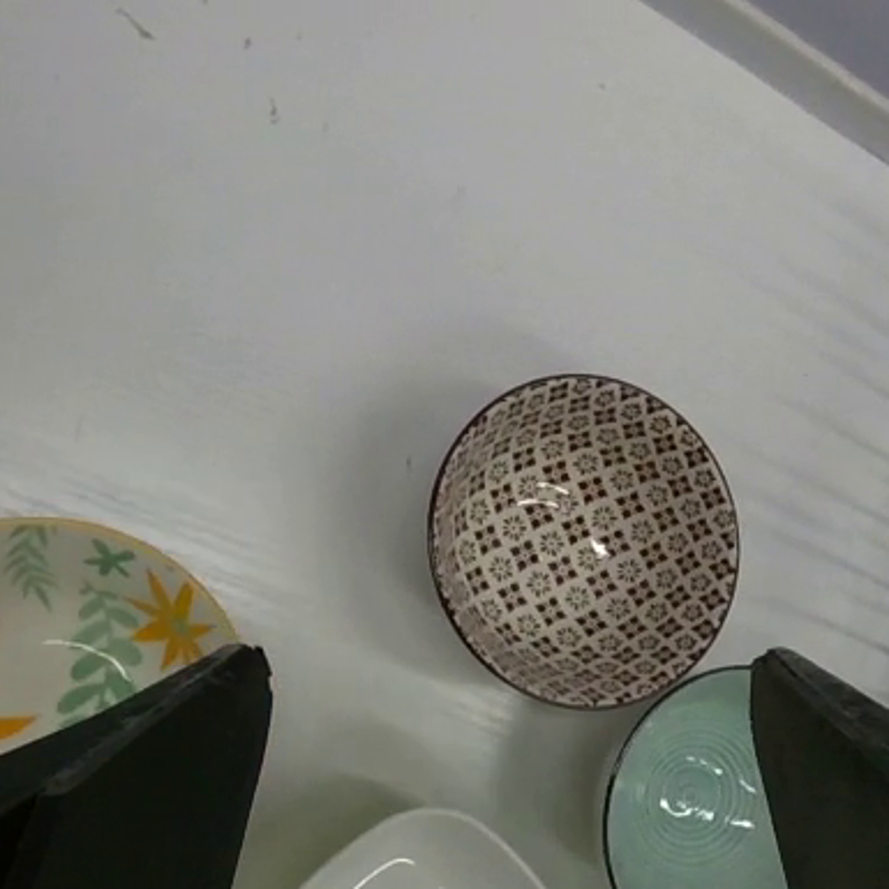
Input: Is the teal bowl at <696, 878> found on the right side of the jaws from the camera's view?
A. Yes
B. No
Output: A
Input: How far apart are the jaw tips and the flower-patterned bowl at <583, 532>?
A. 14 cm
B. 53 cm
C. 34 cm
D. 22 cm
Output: D
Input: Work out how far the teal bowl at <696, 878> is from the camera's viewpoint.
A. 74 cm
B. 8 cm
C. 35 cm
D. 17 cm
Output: C
